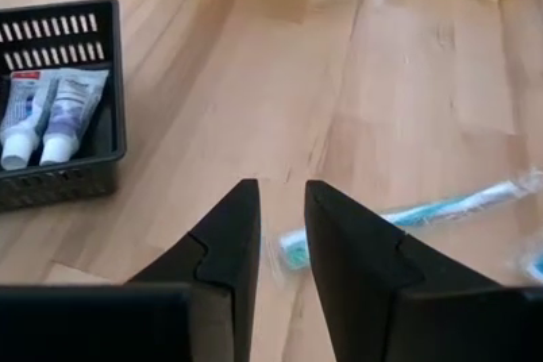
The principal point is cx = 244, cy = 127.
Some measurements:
Operator: Starting at the gripper's fingertips, how far do you go along each camera axis (x right, y down, z forward) to get to the white toothpaste tube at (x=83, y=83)? Answer in cm as x, y, z.
Robot: (-13.0, -5.2, 21.6)
